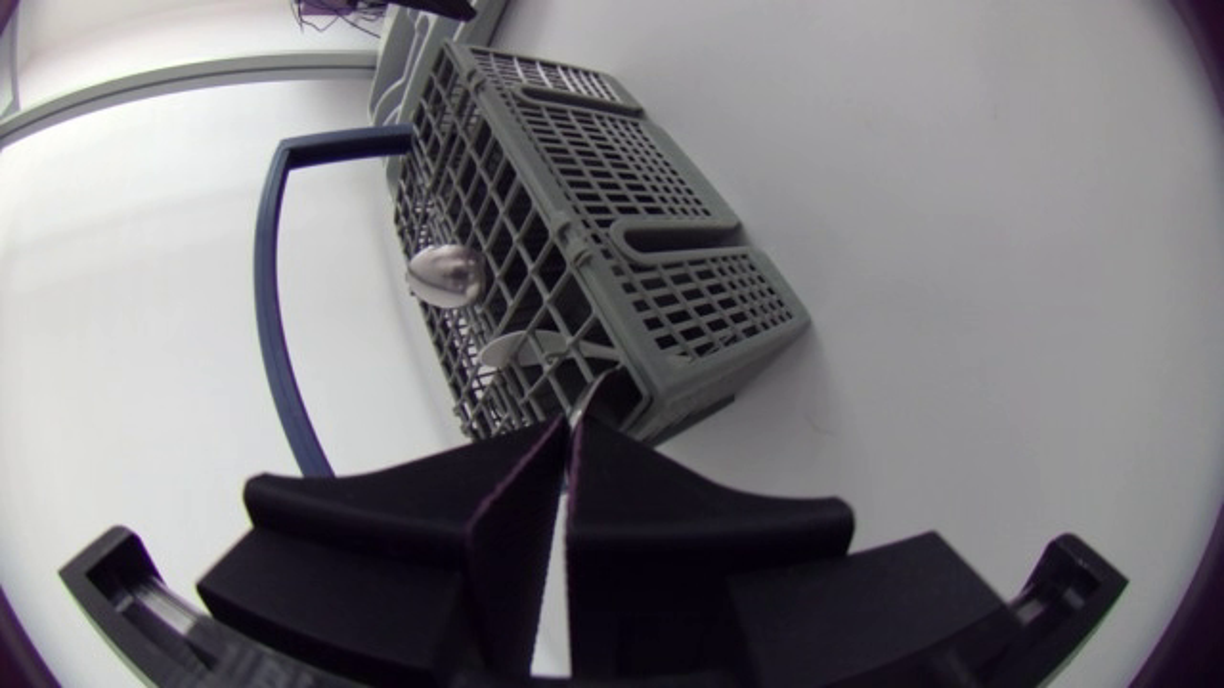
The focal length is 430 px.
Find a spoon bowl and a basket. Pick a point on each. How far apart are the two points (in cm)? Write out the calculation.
Spoon bowl: pixel (440, 274), depth ≈ 16.8 cm
Basket: pixel (632, 228), depth ≈ 15.8 cm
Difference across the image ≈ 7.8 cm
Depth difference = 16.8 - 15.8 = 1.0 cm
Total distance = √(difference across the image² + depth difference²) = √(7.8² + 1.0²) = 7.9 cm
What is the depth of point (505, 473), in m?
0.066
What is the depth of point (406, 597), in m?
0.037
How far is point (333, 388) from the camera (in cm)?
62.3
